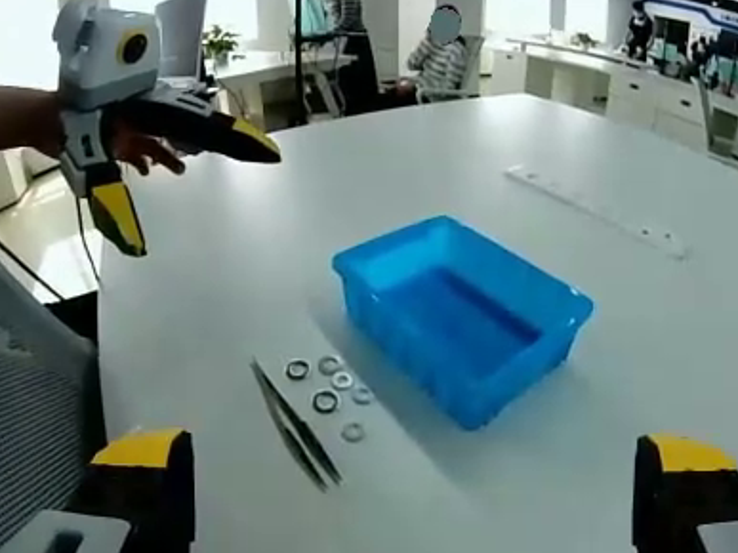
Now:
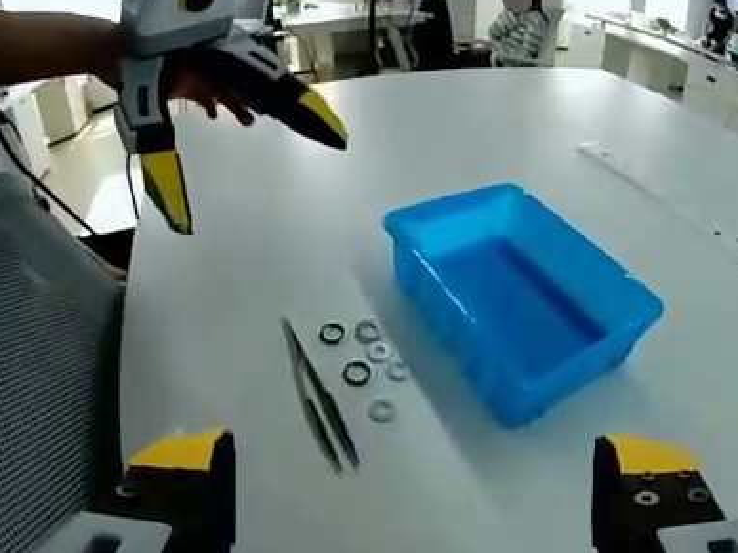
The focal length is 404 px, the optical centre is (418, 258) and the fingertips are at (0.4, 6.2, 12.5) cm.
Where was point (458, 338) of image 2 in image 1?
[412, 358]
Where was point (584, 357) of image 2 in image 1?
[526, 358]
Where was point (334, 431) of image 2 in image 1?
[313, 454]
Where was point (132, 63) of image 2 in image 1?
[74, 116]
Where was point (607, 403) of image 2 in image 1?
[553, 396]
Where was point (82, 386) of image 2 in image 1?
[70, 446]
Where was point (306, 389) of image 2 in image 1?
[281, 420]
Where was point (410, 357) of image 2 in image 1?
[372, 382]
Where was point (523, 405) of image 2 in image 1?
[478, 408]
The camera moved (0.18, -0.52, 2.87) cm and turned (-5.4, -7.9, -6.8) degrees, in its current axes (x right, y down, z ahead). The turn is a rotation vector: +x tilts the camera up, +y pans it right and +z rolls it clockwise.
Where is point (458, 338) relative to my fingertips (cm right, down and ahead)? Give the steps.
In image 1: (412, 358)
Lens distortion: small
With the camera's turn undone = (412, 358) rotated by (5.4, 7.9, 6.8) degrees = (458, 321)
Parallax in y = 321 − 338 = -17 px
Pixels from centre = 321 − 258 = 63 px
Depth = (focal length × move down − pixels from centre × move ahead) / parallax = (404 × (-0.52) − 63 × 2.87) / (-17) = (-210.08 − 180.81) / (-17) = -390.89 / (-17) = 23.0 cm
Right of the camera = (x − centre x) × depth / focal length = (458 − 418) × 23.0 / 404 = 2.3 cm
Down from the camera = (y − centre y) × depth / focal length = (338 − 258) × 23.0 / 404 = 4.6 cm
Offset = (right, down, depth) − fingertips = (2.3, 4.6, 23.0) − (0.4, 6.2, 12.5) = (1.9, -1.6, 10.5) cm
If I closed now, would that point be between the fingertips? no
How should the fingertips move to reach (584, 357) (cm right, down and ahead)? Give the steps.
In image 1: (526, 358)
Lens distortion: too large to triangulate
Estimated depth ≈ 18.9 cm
Right of the camera ≈ 8.5 cm
Down from the camera ≈ 5.0 cm
Offset = (right, down, depth) − fingertips = (8.5, 5.0, 18.9) − (0.4, 6.2, 12.5) = (8.1, -1.2, 6.4) cm
If I closed now, would that point be between the fingertips? no
